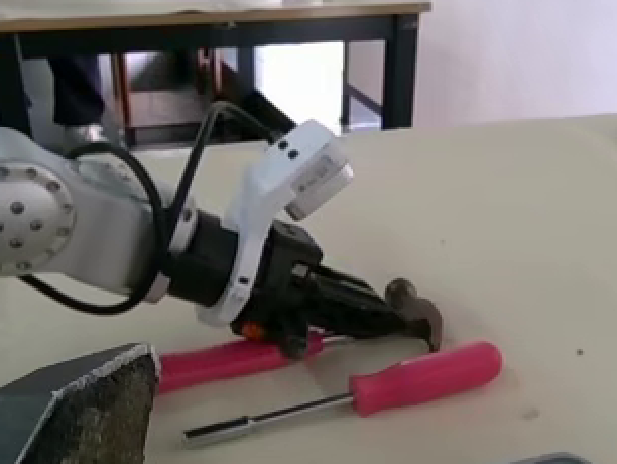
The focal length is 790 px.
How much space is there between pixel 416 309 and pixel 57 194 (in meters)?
0.202

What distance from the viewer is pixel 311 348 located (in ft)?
1.444

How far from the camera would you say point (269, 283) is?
405 mm

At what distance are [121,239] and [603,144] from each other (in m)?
0.577

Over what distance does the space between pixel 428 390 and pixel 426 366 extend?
0.042ft

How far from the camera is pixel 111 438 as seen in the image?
0.084 metres

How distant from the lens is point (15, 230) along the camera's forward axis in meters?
0.358

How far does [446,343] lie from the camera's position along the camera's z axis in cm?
45.4

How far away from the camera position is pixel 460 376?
40.2 cm

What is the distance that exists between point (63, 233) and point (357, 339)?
17.4cm

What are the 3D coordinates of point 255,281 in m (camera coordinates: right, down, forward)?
(-0.027, 0.026, 0.405)

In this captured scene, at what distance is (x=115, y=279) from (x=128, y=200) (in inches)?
1.60

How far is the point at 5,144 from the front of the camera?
0.365 m

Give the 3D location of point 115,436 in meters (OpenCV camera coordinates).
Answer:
(-0.021, 0.022, 0.086)

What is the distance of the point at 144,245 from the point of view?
39.2 cm

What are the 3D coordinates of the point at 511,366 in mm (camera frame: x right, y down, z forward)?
(115, 76, 436)

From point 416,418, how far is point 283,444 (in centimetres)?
7.0

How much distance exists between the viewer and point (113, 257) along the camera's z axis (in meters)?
0.390
